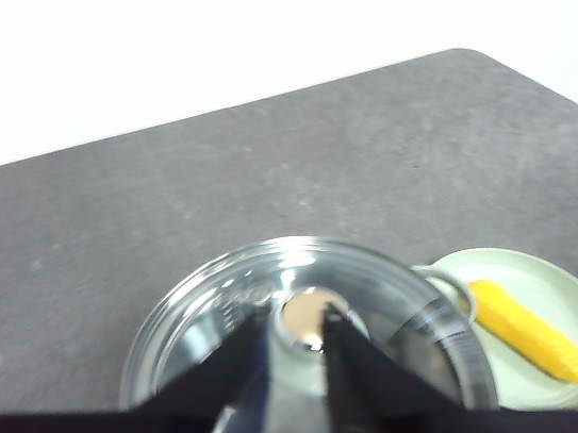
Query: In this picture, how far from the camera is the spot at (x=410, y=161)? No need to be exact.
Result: 725 mm
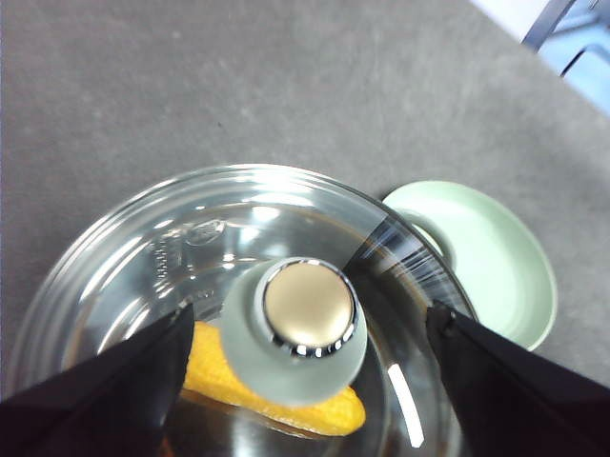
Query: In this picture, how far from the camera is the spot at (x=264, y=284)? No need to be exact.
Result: 184 mm
